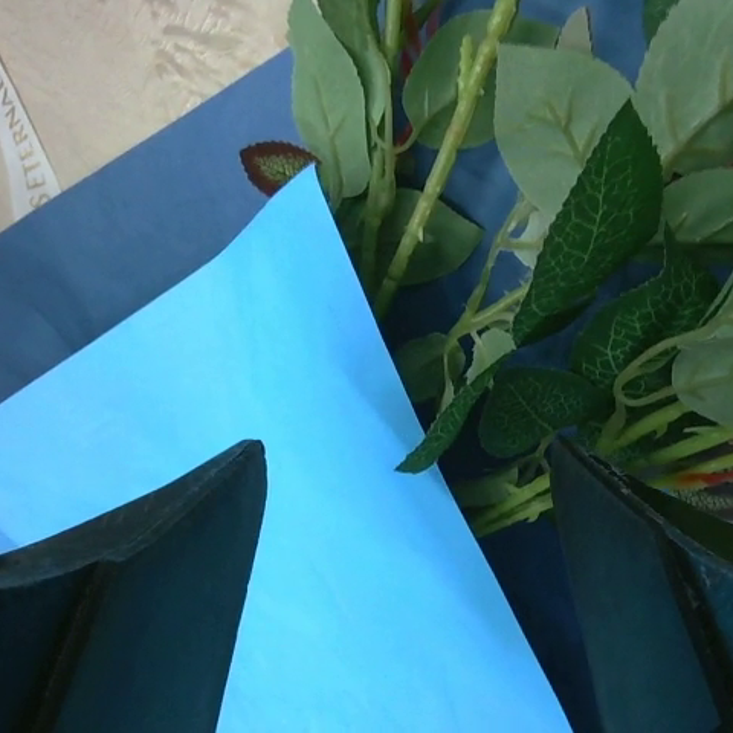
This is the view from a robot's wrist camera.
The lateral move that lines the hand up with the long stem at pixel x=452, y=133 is 1.1 centimeters right.
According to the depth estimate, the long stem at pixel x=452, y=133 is 14.6 centimeters from the camera.
